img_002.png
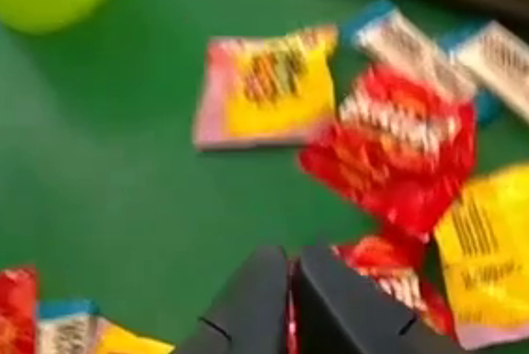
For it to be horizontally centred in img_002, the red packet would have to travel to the left.
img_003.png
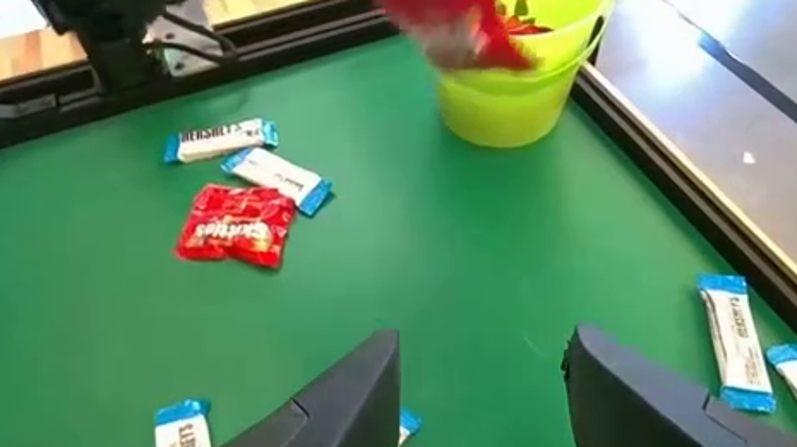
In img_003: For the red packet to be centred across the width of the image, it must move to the right.
